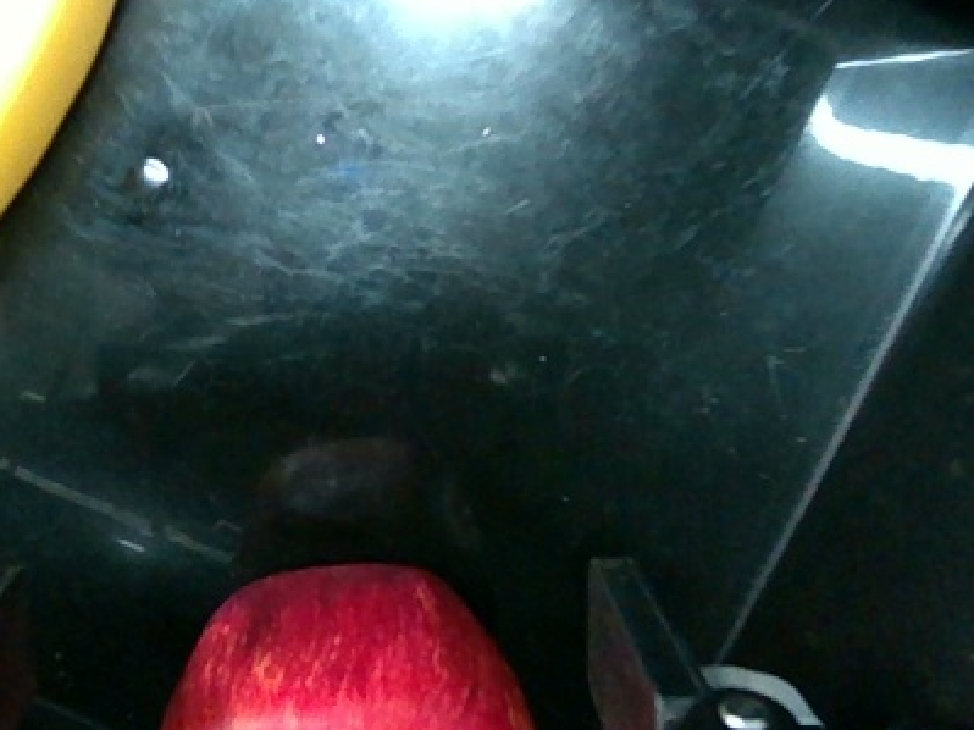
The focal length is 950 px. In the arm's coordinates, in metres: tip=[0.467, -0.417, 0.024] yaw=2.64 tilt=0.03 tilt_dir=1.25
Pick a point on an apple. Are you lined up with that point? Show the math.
Apple: at (345, 694)
Spot straight below the gripper: (317, 582)
Offset right in the image ≈ 0.006 m
Offset up in the image ≈ -0.008 m
Image right, in the arm's axes = (cos(yaw), sin(yaw)) = (cos(2.64), sin(2.64)) = (-0.877, 0.481)
Image up, in the arm's axes = (-sin(yaw), cos(yaw)) = (-0.481, -0.877)
Move = offset right * image right + offset up * image up = 0.006 * (-0.877, 0.481) + (-0.008) * (-0.481, -0.877) = (-0.001, 0.010) m
Goal = tip + move = (0.467, -0.417) + (-0.001, 0.010) = (0.466, -0.407) m
Distance to move = sqrt((-0.001)^2 + 0.010^2) = 0.010 m
Lined up (within 0.02 m)? 0.010 < 0.02, so yes
